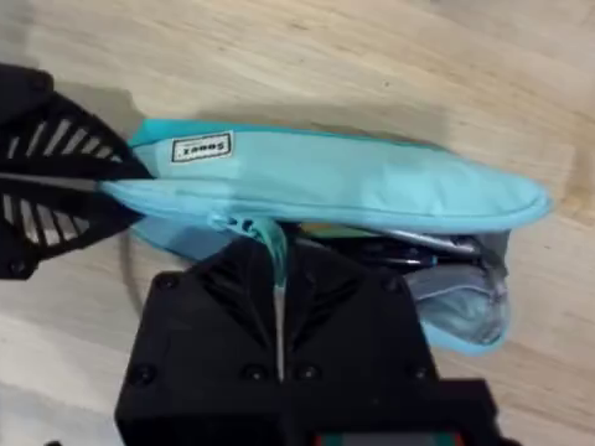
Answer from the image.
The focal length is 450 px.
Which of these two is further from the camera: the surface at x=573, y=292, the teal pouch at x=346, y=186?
The surface at x=573, y=292.
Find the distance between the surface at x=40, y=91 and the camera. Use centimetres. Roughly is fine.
About 18 cm.
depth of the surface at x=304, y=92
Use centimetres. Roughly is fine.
About 29 cm.
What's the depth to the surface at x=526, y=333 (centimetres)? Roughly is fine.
About 32 cm.
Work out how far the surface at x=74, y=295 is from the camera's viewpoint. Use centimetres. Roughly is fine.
About 29 cm.
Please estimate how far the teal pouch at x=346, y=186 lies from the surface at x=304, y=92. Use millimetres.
About 97 mm.
